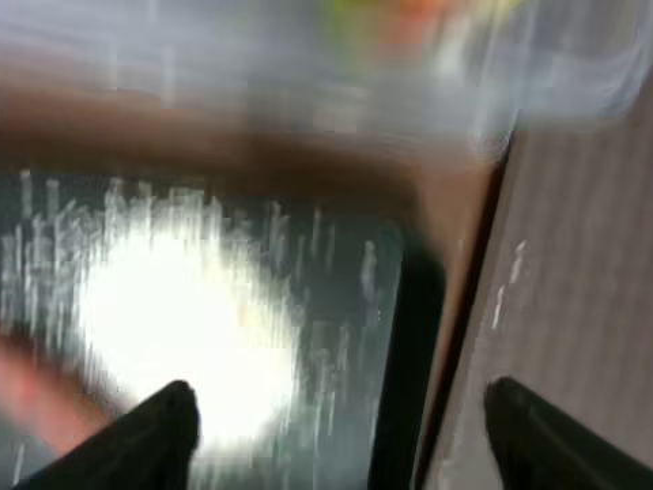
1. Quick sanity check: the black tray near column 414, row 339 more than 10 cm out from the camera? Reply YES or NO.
YES
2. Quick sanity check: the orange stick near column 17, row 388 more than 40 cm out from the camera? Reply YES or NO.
NO
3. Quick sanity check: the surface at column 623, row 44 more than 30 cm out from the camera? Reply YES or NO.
NO
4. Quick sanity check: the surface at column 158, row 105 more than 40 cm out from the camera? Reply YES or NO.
NO
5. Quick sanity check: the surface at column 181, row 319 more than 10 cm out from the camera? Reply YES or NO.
YES
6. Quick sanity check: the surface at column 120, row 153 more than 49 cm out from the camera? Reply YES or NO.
NO
